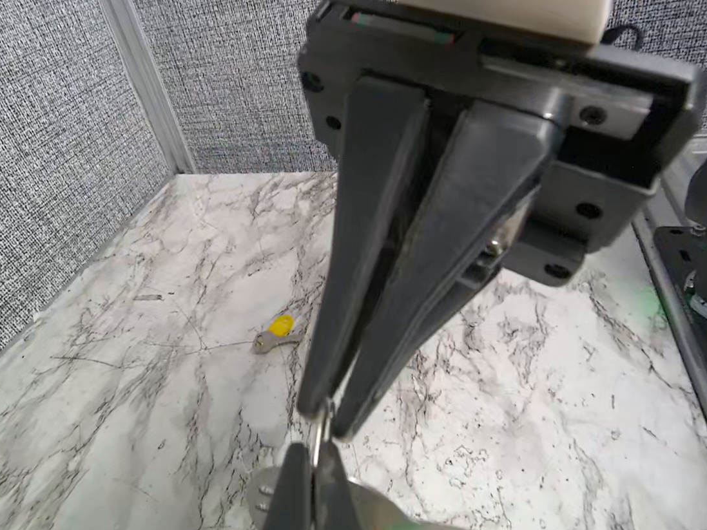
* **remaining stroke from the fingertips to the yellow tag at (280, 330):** 30.5 cm.
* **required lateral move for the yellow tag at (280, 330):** Left.
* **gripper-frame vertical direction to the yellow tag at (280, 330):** Down.
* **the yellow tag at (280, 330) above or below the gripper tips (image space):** Above.
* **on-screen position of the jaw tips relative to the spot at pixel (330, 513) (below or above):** Above.
